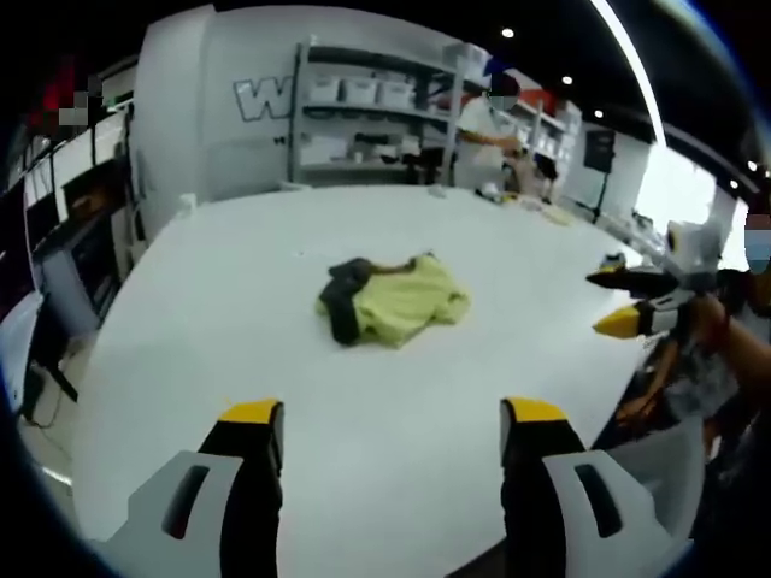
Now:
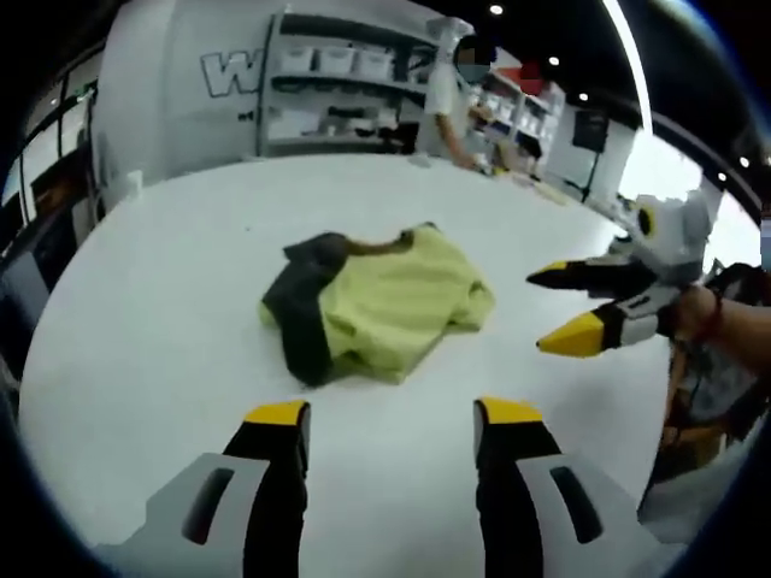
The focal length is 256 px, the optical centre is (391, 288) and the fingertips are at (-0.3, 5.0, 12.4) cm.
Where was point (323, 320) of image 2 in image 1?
[356, 310]
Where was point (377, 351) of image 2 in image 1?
[385, 328]
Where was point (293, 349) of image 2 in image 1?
[338, 325]
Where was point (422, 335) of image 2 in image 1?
[414, 322]
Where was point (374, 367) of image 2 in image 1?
[381, 337]
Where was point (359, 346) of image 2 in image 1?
[375, 324]
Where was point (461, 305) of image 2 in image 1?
[442, 307]
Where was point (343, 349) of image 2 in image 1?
[366, 326]
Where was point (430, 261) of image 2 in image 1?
[426, 279]
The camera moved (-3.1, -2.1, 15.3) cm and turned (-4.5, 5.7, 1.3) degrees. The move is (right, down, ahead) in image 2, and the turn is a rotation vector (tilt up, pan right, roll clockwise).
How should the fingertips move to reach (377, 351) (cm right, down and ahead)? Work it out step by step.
In image 1: (385, 328)
Lens distortion: small
With the camera's turn undone = (385, 328) rotated by (4.5, -5.7, -1.3) degrees = (360, 308)
Shift in y = 308 - 351 = -43 px
Pixels from centre = 308 - 288 = 20 px
Depth = (focal length × move down - pixels from centre × move ahead) / shift = (256 × (-2.1) - 20 × 15.3) / (-43) = (-537.6 - 306) / (-43) = -843.6 / (-43) = 19.6 cm
Right of the camera = (x - centre x) × depth / focal length = (377 - 391) × 19.6 / 256 = -1.1 cm
Down from the camera = (y - centre y) × depth / focal length = (351 - 288) × 19.6 / 256 = 4.8 cm
Offset = (right, down, depth) - fingertips = (-1.1, 4.8, 19.6) - (-0.3, 5.0, 12.4) = (-0.8, -0.2, 7.2) cm
If I closed now, would that point be between the fingertips? no
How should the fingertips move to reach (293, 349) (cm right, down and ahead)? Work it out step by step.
In image 1: (338, 325)
Lens distortion: too large to triangulate
Depth by eye ≈ 17.7 cm
Right of the camera ≈ -7.3 cm
Down from the camera ≈ 4.6 cm
Offset = (right, down, depth) - fingertips = (-7.3, 4.6, 17.7) - (-0.3, 5.0, 12.4) = (-7.0, -0.4, 5.3) cm
If I closed now, would that point be between the fingertips? no
